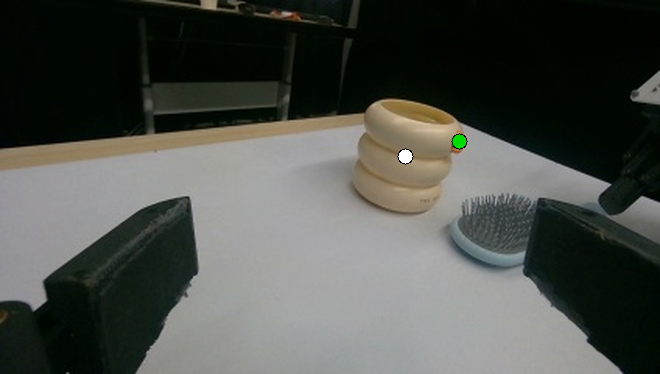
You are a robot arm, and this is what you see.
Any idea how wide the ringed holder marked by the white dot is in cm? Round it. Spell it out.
Ten centimetres.
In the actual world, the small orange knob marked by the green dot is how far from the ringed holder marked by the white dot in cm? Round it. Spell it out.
Six centimetres.
